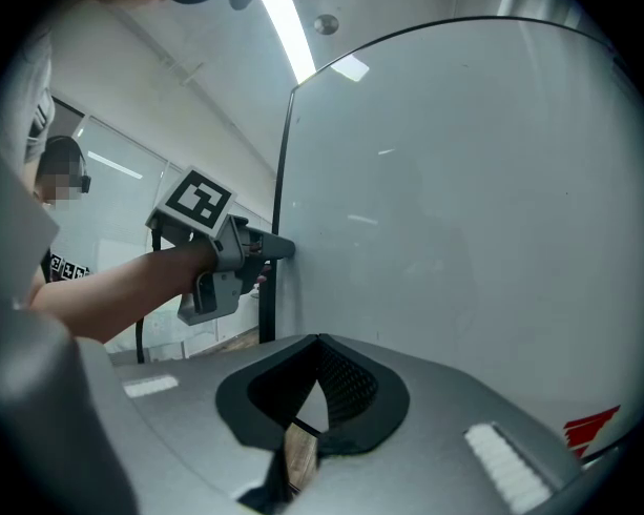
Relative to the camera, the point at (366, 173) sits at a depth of 8.2in.
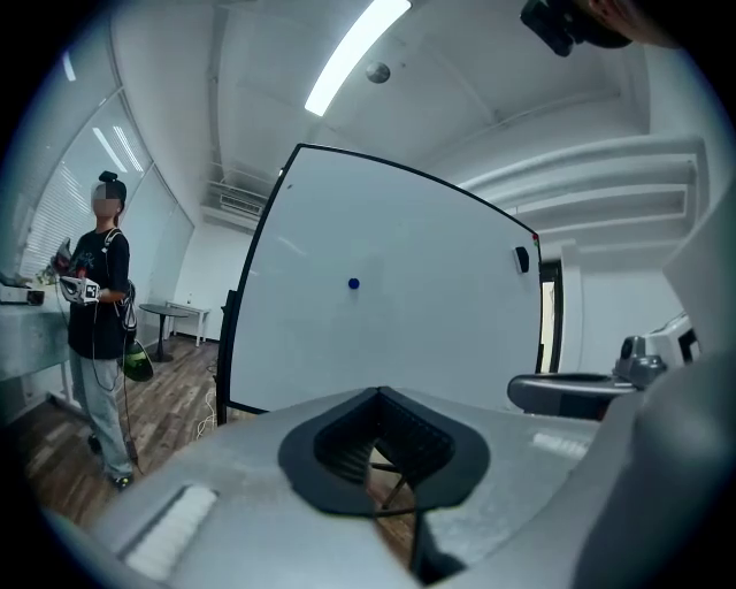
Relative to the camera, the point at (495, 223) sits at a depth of 25.1in.
